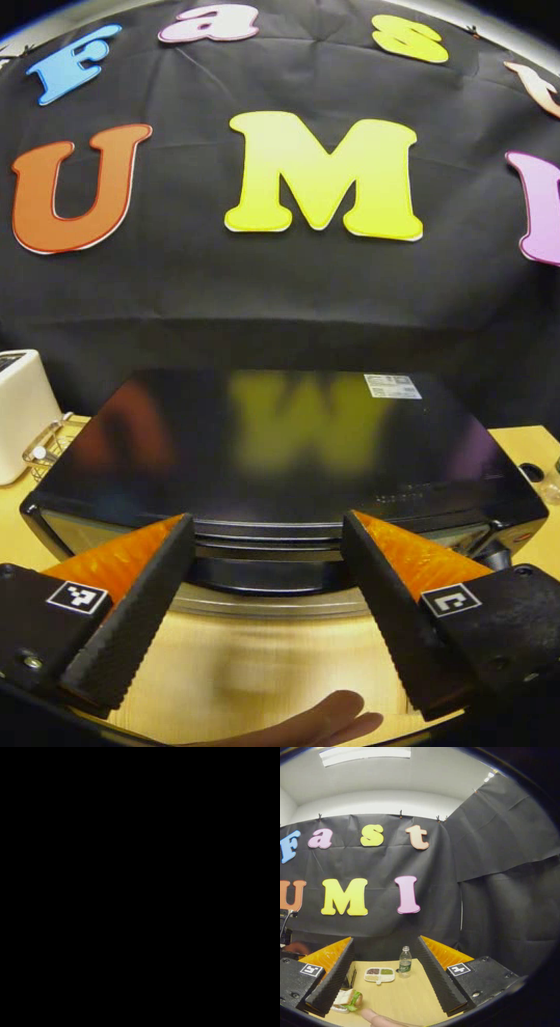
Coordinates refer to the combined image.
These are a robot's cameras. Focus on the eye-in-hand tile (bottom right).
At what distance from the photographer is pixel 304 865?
0.682 metres

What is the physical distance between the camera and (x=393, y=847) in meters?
0.950

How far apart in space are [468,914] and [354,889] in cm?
86.7

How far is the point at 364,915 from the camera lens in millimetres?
802

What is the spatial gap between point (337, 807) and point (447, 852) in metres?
1.297

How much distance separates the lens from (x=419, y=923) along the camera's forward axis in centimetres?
89.8

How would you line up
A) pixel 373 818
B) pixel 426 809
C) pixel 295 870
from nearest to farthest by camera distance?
pixel 295 870
pixel 373 818
pixel 426 809

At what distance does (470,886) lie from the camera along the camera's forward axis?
87.8 centimetres

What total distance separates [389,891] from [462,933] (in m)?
0.676

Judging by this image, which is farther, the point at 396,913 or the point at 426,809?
the point at 426,809

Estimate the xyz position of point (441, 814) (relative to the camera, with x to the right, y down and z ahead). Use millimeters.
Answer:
(329, -947, 1236)

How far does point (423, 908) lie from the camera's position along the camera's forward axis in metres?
0.927

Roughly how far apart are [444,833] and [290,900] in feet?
4.975

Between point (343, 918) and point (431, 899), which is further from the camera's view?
point (431, 899)

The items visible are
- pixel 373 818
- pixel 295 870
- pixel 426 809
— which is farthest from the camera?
pixel 426 809

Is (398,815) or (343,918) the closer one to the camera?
(343,918)

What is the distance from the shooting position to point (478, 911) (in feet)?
2.526

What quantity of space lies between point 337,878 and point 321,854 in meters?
0.306

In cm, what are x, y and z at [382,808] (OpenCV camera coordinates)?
(-32.0, -97.0, 105.7)

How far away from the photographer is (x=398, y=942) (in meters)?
0.831

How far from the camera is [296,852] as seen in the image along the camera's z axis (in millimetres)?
637

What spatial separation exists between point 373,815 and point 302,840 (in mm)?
723

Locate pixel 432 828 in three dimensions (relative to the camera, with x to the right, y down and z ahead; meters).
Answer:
(0.161, -0.628, 1.097)
